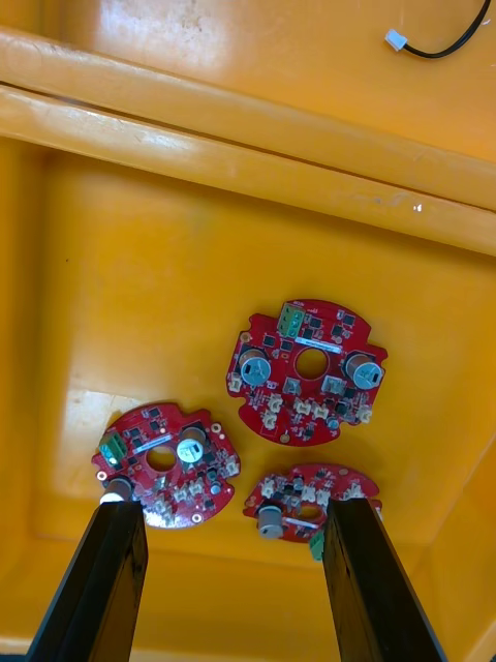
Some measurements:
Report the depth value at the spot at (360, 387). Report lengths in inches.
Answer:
8.9in.
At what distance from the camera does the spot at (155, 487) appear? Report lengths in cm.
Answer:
26.6cm.
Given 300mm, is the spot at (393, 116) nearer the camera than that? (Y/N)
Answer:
Y.
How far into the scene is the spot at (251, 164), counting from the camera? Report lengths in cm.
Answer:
14.1cm.
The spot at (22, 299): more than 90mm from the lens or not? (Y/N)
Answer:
Y.
